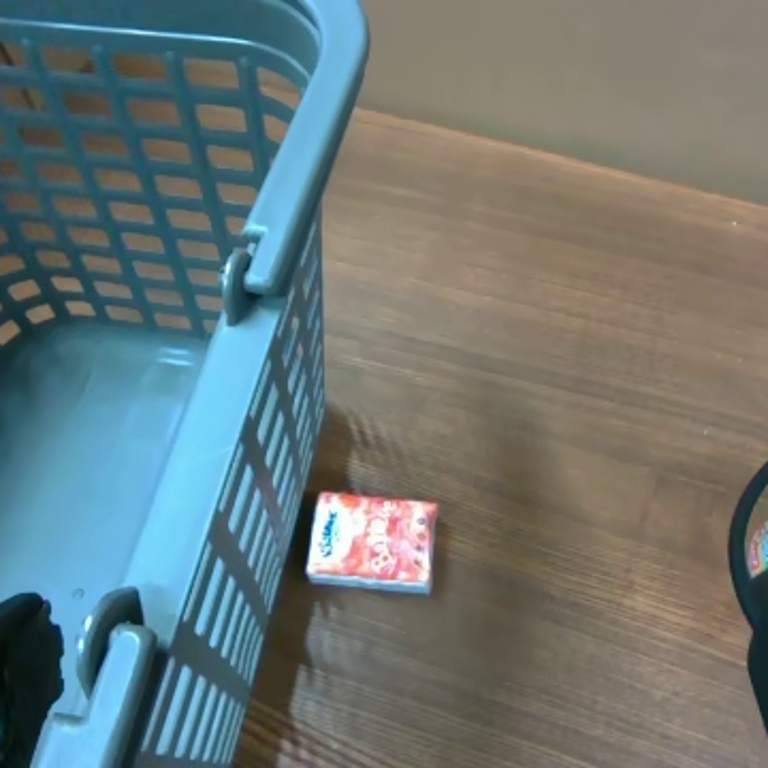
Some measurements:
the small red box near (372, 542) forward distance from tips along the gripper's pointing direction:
255 mm
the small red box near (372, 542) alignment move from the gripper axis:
left 20 mm, down 190 mm
